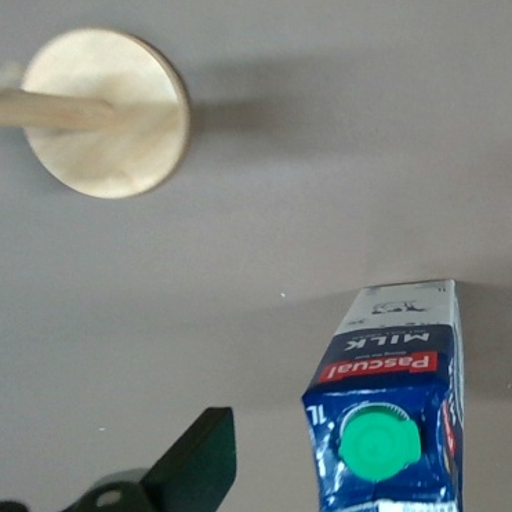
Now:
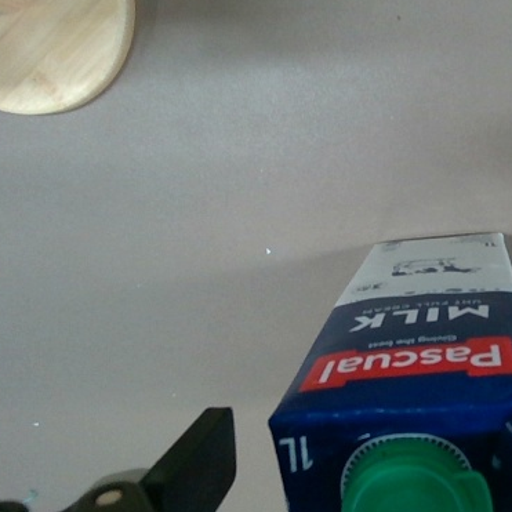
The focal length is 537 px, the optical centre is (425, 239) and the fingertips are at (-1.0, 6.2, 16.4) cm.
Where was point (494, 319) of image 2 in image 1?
[430, 341]
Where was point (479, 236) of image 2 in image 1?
[436, 283]
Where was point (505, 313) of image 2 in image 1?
[437, 338]
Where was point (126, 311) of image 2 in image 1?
[174, 340]
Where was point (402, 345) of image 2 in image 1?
[374, 357]
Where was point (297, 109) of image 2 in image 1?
[304, 193]
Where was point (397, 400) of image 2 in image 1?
[371, 386]
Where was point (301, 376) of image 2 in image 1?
[317, 374]
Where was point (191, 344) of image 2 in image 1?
[222, 364]
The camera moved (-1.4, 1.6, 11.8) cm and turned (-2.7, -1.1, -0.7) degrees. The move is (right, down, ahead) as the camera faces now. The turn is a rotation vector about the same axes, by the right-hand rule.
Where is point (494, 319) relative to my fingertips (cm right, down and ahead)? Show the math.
Match in image 1: (430, 341)
Lens distortion: small
With the camera's turn undone = (430, 341) rotated by (2.7, 1.1, 0.7) degrees = (439, 315)
Shift in x = 439 - 494 = -55 px
Pixels from centre = 439 - 425 = 14 px
Depth = (focal length * move right - pixels from centre * move ahead) / shift = (537 * (-1.4) - 14 * 11.8) / (-55) = (-751.8 - 165.2) / (-55) = -917 / (-55) = 16.7 cm
Right of the camera = (x - centre x) * depth / focal length = (494 - 425) * 16.7 / 537 = 2.1 cm
Down from the camera = (y - centre y) * depth / focal length = (319 - 239) * 16.7 / 537 = 2.5 cm
From the fingertips = (right, down, depth) - fingertips = (2.1, 2.5, 16.7) - (-1.0, 6.2, 16.4) = (3.1, -3.7, 0.3) cm
Is that point where the fingertips would close? no
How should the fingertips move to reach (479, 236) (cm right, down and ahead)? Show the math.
Match in image 1: (436, 283)
Lens distortion: small
With the camera's turn undone = (436, 283) rotated by (2.7, 1.1, 0.7) degrees = (446, 258)
Shift in x = 446 - 479 = -33 px
Pixels from centre = 446 - 425 = 21 px
Depth = (focal length * move right - pixels from centre * move ahead) / shift = (537 * (-1.4) - 21 * 11.8) / (-33) = (-751.8 - 247.8) / (-33) = -999.6 / (-33) = 30.3 cm
Right of the camera = (x - centre x) * depth / focal length = (479 - 425) * 30.3 / 537 = 3.0 cm
Down from the camera = (y - centre y) * depth / focal length = (236 - 239) * 30.3 / 537 = -0.2 cm
From the fingertips = (right, down, depth) - fingertips = (3.0, -0.2, 30.3) - (-1.0, 6.2, 16.4) = (4.0, -6.4, 13.9) cm
Is that point where the fingertips would close? no
